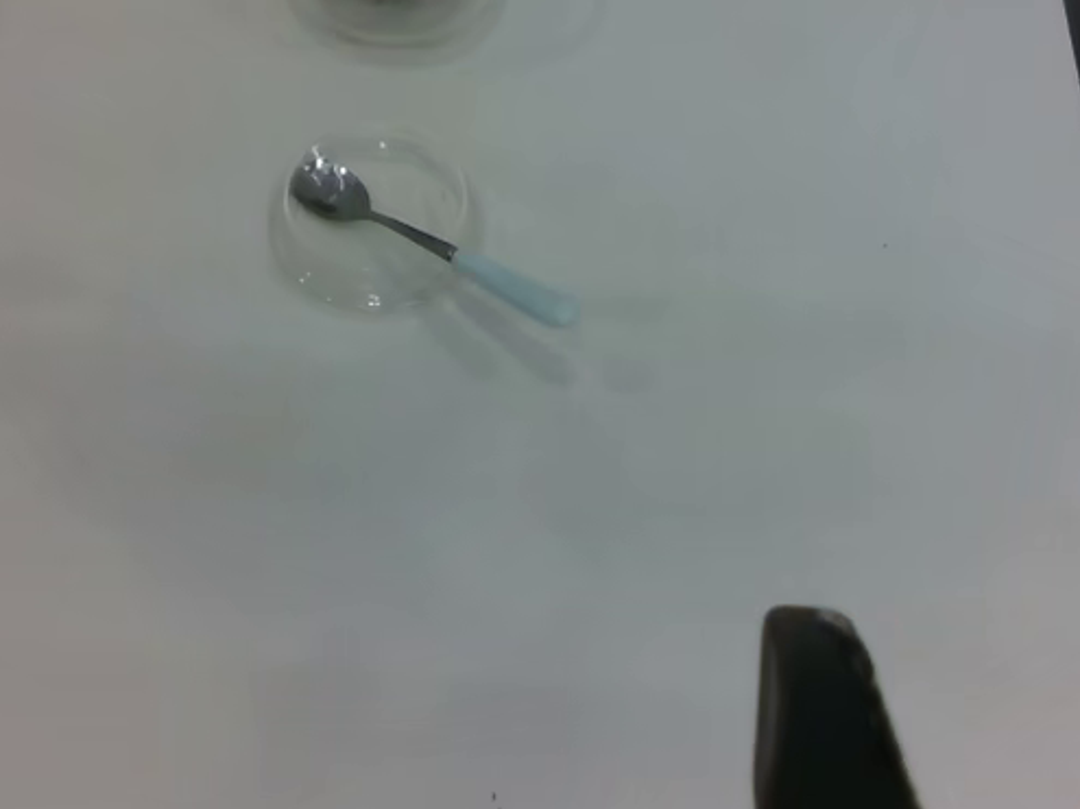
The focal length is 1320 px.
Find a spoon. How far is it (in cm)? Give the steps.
Location: (324, 184)
Opposite edges: (295, 170), (566, 326)
Size in pixels = sqrt((566 - 295)^2 + (326 - 170)^2) = 313 px
True size ≈ 13.0 cm
Distance from the camera = focal length * true size / size in pixels = 1320 * 13.0 / 313 = 54.8 cm
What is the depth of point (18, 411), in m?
0.489
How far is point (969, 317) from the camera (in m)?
0.546
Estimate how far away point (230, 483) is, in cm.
48.3
